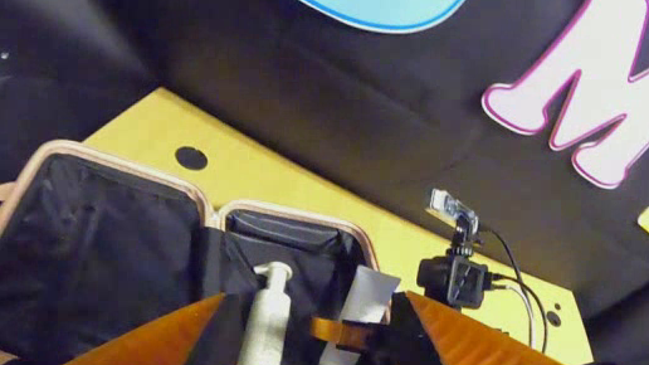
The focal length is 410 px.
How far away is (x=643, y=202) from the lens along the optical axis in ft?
2.067

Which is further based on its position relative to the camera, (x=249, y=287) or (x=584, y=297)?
(x=584, y=297)

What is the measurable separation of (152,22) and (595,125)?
0.705 metres

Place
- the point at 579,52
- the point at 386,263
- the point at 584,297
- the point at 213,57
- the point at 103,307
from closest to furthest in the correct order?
the point at 103,307 → the point at 579,52 → the point at 213,57 → the point at 386,263 → the point at 584,297

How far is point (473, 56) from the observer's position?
47.6cm

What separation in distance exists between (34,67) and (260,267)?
557 millimetres

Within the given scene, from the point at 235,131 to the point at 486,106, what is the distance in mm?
449

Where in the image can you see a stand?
[453, 273]

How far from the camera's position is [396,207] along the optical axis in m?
0.749

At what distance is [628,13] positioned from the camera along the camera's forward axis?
0.385 m

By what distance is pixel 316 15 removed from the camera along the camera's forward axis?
18.40 inches

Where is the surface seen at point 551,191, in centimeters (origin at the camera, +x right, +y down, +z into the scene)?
(39.3, 3.3, 63.4)

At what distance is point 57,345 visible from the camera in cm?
29.5

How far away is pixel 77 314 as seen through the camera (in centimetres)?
33.3

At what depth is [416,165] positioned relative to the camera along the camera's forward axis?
0.646 m

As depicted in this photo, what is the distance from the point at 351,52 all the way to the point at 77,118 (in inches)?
22.85

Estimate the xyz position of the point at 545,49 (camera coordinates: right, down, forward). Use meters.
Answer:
(0.290, -0.185, 0.449)

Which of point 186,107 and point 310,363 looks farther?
point 186,107
